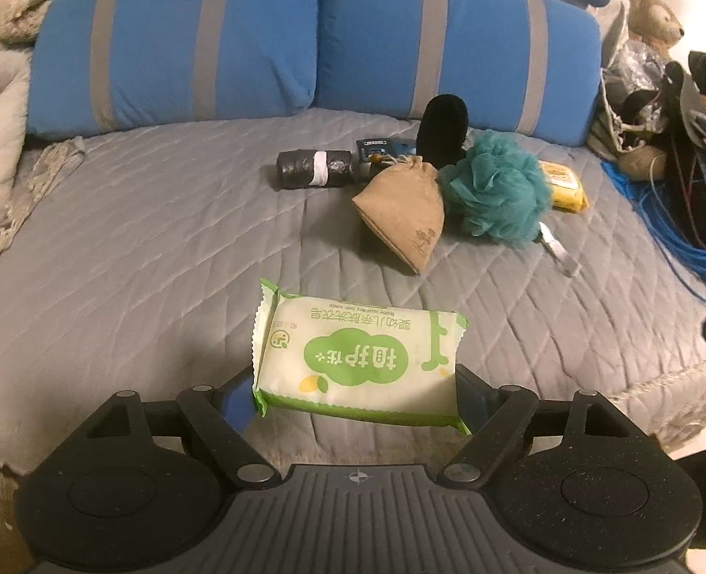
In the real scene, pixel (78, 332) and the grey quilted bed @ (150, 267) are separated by 10 centimetres, point to point.
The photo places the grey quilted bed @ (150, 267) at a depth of 31 centimetres.
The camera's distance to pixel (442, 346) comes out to 14 centimetres.
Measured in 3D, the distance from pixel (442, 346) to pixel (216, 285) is 23 centimetres.
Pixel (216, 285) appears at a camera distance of 30 centimetres.
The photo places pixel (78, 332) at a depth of 25 centimetres.
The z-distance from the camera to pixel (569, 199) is 42 centimetres.
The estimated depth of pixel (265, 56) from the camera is 47 centimetres.
